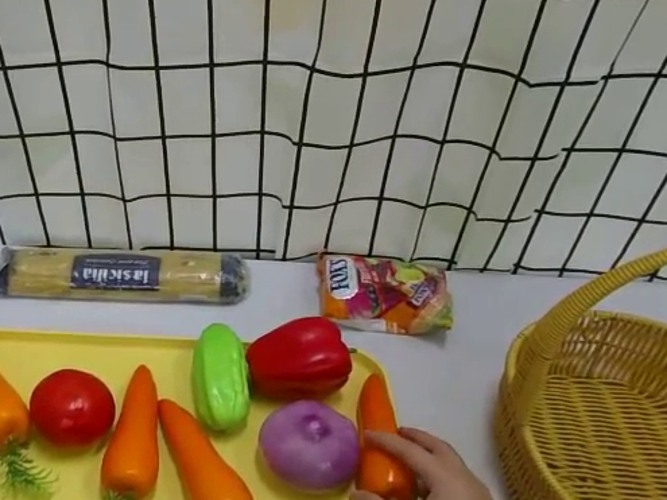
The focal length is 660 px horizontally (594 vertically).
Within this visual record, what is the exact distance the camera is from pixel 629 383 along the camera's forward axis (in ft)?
2.234

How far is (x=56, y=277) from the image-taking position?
64.8 centimetres

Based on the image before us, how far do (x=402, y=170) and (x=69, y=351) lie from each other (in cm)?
39.9

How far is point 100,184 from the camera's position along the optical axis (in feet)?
2.265

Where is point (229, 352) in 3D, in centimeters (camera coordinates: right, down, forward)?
(-9.3, 10.1, 57.8)

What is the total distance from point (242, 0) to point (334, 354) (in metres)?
0.359

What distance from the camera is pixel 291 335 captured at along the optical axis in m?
0.598

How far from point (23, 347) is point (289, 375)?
0.814 feet

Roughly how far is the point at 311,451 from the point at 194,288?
0.808 feet

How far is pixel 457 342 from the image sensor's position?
71.0 cm

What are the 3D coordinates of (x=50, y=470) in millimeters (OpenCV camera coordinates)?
(-218, 191, 481)

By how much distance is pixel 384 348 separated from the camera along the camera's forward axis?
686mm

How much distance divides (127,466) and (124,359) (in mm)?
135

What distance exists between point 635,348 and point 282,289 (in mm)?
334

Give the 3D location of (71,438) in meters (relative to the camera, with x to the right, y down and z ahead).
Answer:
(-0.209, 0.169, 0.501)

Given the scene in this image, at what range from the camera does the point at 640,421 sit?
65.1 cm

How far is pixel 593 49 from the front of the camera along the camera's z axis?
62.3 centimetres

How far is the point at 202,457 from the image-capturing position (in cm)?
50.7
